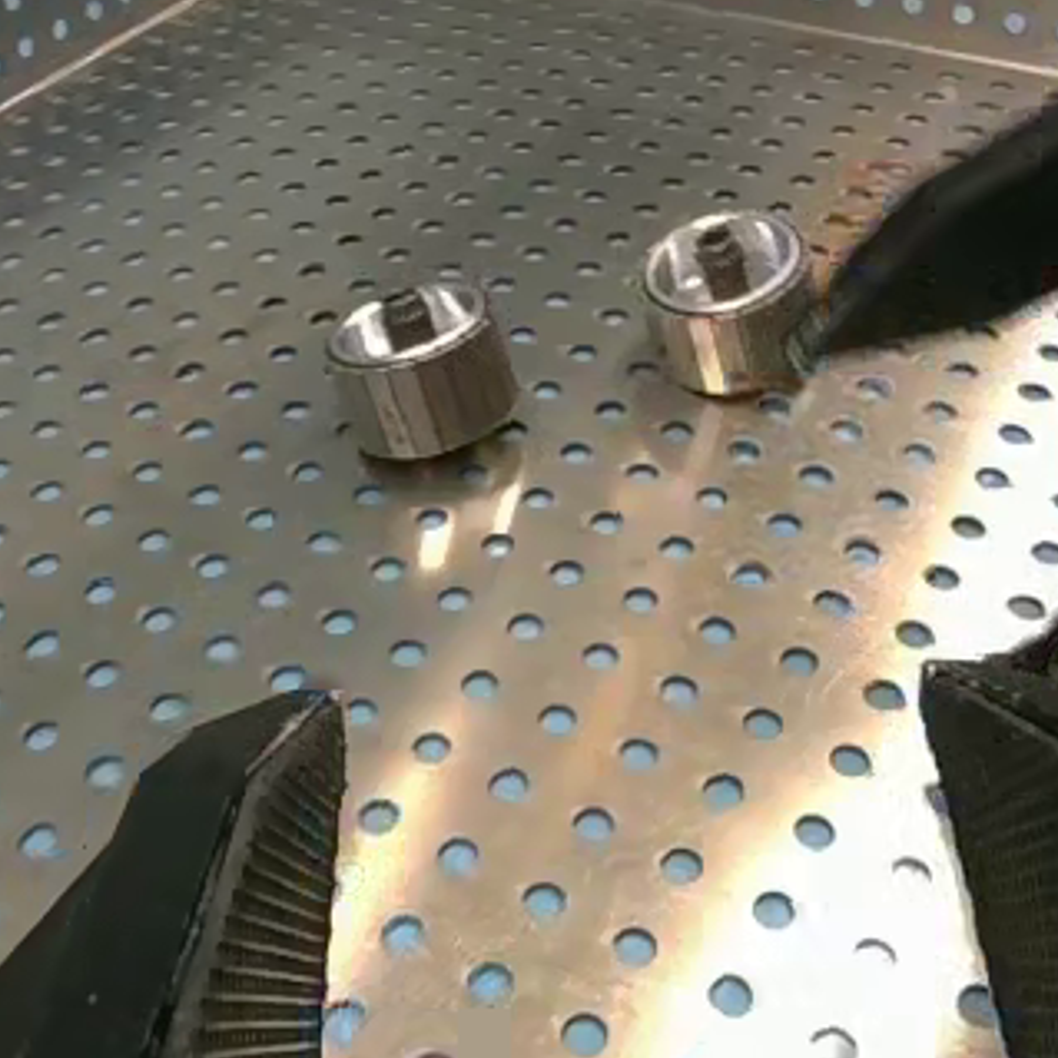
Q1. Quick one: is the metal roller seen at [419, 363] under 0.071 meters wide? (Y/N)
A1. Y

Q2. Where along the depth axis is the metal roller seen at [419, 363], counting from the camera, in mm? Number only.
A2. 270

